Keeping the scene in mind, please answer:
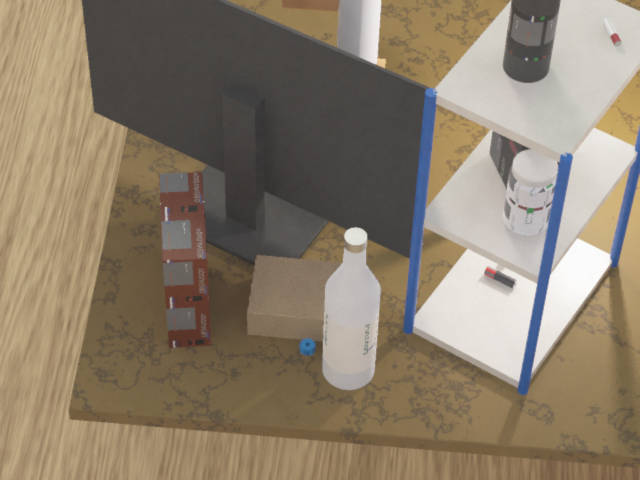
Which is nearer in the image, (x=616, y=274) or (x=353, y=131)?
(x=353, y=131)

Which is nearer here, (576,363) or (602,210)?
(576,363)

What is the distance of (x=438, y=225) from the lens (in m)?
2.465

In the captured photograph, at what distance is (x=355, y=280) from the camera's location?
2438 mm

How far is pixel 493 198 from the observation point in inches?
98.34

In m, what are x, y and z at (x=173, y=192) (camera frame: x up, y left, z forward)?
(0.067, 0.207, 2.565)

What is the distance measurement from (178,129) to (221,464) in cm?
106.1

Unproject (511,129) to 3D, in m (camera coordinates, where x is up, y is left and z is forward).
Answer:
(0.137, -0.238, 2.248)

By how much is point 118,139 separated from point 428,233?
1.525 metres

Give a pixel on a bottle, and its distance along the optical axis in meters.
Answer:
(351,317), 2.470 meters

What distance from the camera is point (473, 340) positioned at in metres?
2.645

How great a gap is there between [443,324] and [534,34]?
577 mm

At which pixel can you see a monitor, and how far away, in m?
(262, 121), 2.612 m

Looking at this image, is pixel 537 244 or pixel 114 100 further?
pixel 114 100

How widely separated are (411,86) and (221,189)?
52.4 centimetres

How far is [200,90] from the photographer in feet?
8.700

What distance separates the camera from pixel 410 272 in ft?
8.398

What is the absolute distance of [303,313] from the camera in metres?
2.621

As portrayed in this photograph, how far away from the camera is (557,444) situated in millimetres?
2552
